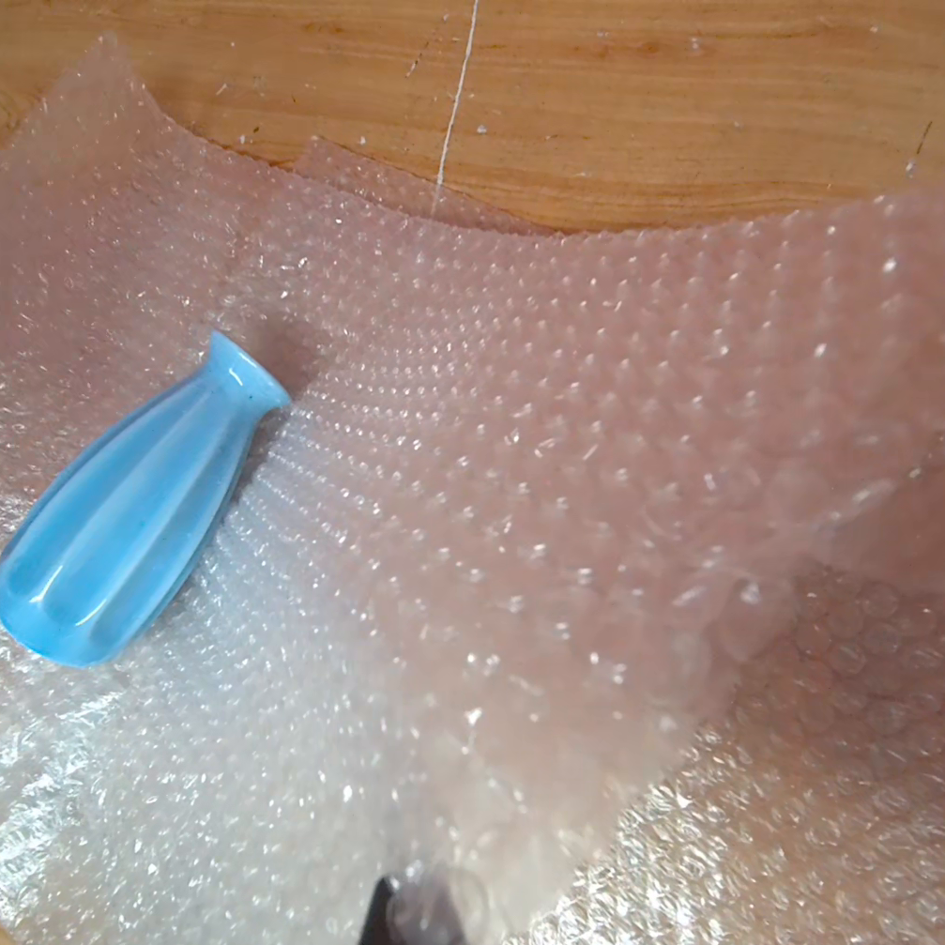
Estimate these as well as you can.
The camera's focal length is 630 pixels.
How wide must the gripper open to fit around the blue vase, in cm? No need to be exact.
Close to 6 centimeters.
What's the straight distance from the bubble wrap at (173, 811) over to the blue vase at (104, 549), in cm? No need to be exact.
I get 9 centimeters.
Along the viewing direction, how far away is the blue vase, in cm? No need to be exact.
I'd estimate 23 centimeters.
